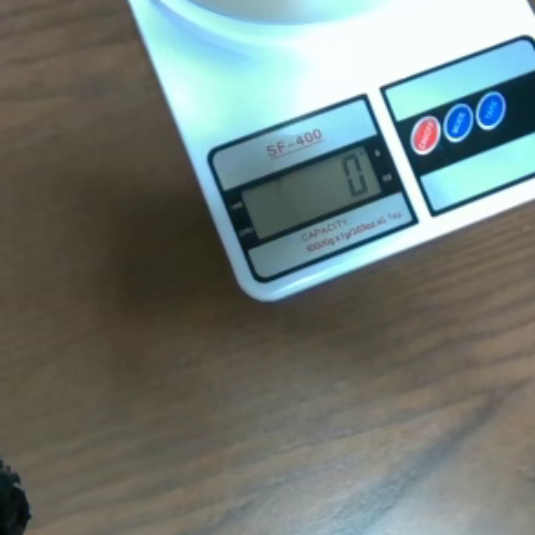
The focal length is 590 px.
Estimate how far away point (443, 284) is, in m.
0.240
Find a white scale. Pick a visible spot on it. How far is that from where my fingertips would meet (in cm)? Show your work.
Where the fingertips would meet: pixel (288, 499), depth ≈ 9.5 cm
White scale: pixel (381, 124), depth ≈ 23.1 cm
Ahead = object depth − fingertip depth = 23.1 − 9.5 = 13.6 cm
Right of the fingertips ≈ 3.5 cm
Down from the fingertips ≈ -9.9 cm
Straight-line distance = √(ahead² + right² + down²) = √(13.6² + 3.5² + (-9.9)²) = 17.2 cm
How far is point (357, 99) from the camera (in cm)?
23.2
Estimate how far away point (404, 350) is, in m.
0.235
